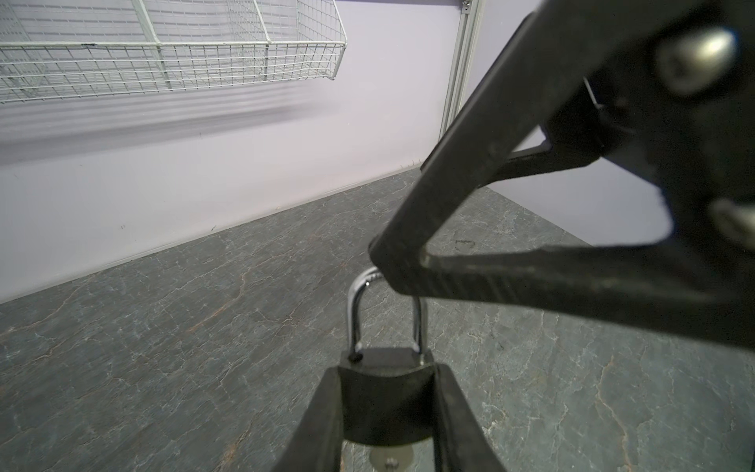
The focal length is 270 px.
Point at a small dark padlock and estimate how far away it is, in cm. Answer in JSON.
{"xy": [386, 376], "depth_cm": 8.3}
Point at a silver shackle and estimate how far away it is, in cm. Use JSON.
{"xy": [420, 310], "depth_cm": 9.3}
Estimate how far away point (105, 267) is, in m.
0.438
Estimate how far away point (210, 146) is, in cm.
47.9
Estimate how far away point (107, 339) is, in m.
0.352
